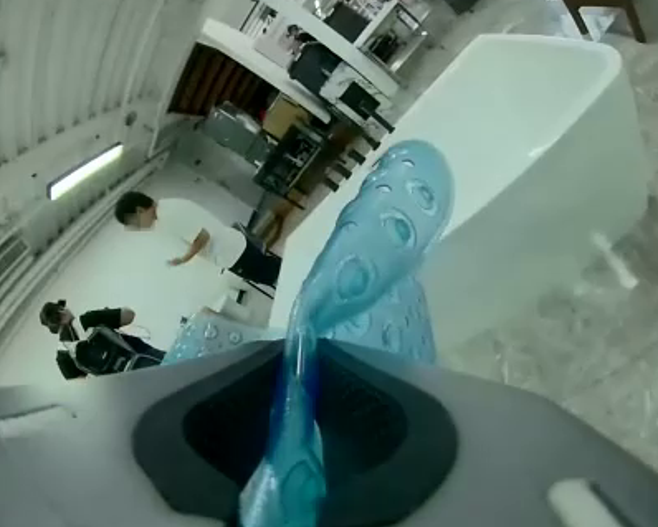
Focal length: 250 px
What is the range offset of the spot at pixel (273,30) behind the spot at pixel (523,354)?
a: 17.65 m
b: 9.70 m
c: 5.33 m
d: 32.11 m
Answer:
c
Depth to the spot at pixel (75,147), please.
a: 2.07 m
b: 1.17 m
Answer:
a
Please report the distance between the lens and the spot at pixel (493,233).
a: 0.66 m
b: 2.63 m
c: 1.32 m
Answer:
a
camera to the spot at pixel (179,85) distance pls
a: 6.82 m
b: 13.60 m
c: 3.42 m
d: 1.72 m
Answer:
c
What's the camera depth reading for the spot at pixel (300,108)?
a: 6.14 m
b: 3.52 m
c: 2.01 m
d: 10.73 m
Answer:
b
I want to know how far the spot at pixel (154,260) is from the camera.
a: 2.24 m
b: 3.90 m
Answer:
b
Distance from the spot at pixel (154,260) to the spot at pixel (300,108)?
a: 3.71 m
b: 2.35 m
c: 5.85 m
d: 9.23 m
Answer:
a
